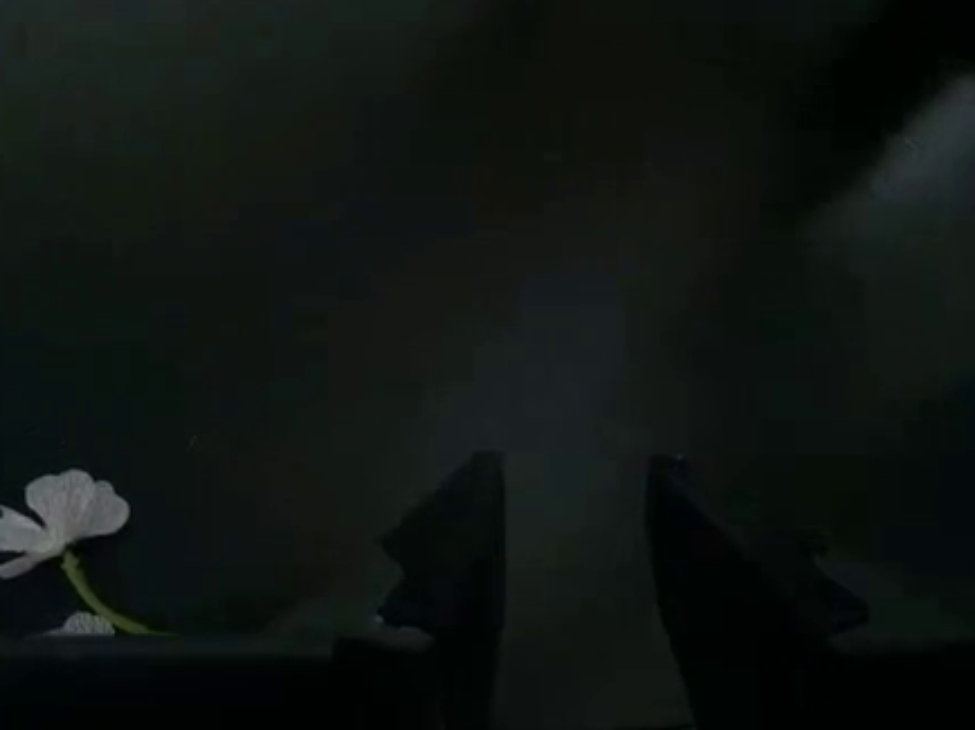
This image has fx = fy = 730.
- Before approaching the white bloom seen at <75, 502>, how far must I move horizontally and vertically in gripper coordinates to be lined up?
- Left 134 mm, down 52 mm.
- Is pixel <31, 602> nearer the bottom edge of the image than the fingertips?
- Yes.
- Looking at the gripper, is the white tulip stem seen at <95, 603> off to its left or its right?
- Left.
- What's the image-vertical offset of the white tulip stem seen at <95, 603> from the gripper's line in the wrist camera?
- Down 77 mm.
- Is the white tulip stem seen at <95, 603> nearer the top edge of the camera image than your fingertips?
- No.
